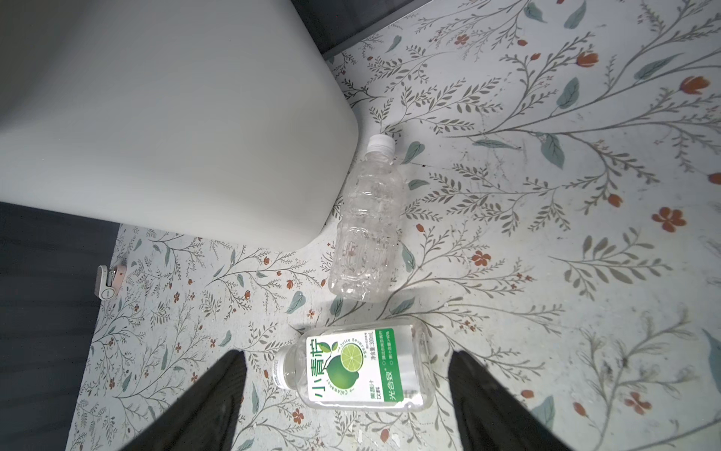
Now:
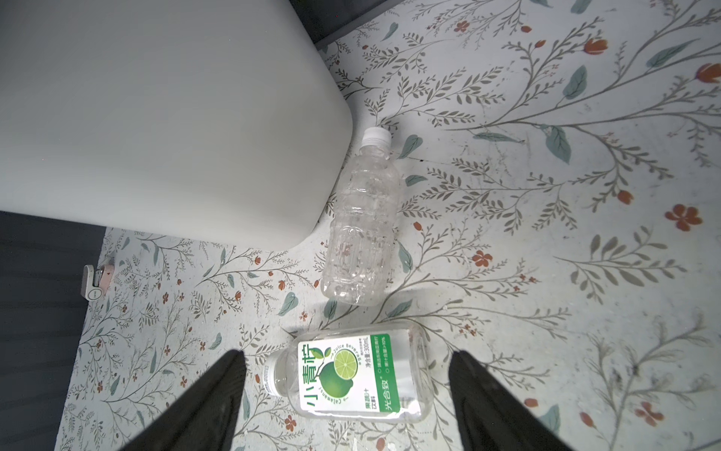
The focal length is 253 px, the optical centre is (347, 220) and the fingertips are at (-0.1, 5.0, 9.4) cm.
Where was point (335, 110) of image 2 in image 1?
[342, 117]
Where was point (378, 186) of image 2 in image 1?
[383, 190]
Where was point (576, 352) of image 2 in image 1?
[570, 346]
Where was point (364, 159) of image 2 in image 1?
[369, 165]
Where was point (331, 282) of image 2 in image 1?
[338, 279]
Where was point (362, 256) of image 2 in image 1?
[367, 256]
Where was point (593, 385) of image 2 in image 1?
[586, 376]
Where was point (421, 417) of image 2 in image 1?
[423, 406]
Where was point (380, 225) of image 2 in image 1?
[384, 226]
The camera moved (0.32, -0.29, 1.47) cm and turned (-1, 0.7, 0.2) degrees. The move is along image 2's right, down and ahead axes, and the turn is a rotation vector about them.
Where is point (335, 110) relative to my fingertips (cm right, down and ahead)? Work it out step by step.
Same point in image 1: (342, 117)
Lens distortion: small
Corrected for the turn = (342, 117) rotated by (1, -0.7, -0.2) degrees = (338, 112)
Parallax in x = 338 - 335 = 3 px, too small to triangulate
Depth by eye ≈ 26.3 cm
Right of the camera ≈ -1.2 cm
Down from the camera ≈ -10.7 cm
From the fingertips = (right, down, depth) - fingertips = (-1.2, -10.7, 26.3) - (-0.1, 5.0, 9.4) = (-1.1, -15.7, 16.9) cm
Between the fingers? no
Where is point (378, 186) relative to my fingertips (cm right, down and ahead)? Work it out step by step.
Same point in image 1: (383, 190)
Lens distortion: small
Corrected for the turn = (383, 190) rotated by (1, -0.7, -0.2) degrees = (380, 185)
Parallax in x = 380 - 378 = 2 px, too small to triangulate
Depth by eye ≈ 23.6 cm
Right of the camera ≈ 2.9 cm
Down from the camera ≈ -2.9 cm
From the fingertips = (right, down, depth) - fingertips = (2.9, -2.9, 23.6) - (-0.1, 5.0, 9.4) = (3.0, -7.9, 14.2) cm
Between the fingers? no
